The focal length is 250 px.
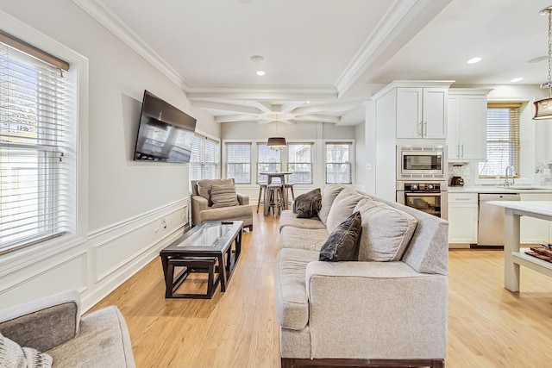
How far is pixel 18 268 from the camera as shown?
1.56 metres

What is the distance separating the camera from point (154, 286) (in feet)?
8.34

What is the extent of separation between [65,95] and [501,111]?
5959mm

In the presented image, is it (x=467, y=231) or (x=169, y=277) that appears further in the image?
(x=467, y=231)

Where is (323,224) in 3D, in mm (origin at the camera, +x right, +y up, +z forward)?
(598, -506, 3105)

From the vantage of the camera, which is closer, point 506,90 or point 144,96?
point 144,96

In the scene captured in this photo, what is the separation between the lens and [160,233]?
3512mm

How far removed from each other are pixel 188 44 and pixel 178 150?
1.54 meters

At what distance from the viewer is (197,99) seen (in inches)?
179

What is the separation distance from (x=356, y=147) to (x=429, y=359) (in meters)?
6.75

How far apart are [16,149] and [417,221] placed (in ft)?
8.51

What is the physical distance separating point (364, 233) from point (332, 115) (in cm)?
578

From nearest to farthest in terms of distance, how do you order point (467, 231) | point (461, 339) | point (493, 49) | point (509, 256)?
point (461, 339) < point (509, 256) < point (493, 49) < point (467, 231)

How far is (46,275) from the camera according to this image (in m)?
1.74

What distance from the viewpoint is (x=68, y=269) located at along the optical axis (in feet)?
6.36

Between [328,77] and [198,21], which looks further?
[328,77]

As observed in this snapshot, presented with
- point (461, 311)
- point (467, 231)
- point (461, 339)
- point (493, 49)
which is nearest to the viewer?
point (461, 339)

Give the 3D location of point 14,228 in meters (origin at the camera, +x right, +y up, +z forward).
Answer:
(-1.68, -0.29, 1.60)

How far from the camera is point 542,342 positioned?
5.66 feet

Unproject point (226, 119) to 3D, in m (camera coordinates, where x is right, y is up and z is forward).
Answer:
(-1.40, 1.82, 7.02)

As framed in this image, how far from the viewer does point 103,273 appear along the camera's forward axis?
2.32 metres

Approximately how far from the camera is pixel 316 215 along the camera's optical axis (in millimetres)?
3463

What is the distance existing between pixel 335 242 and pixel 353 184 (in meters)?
6.63
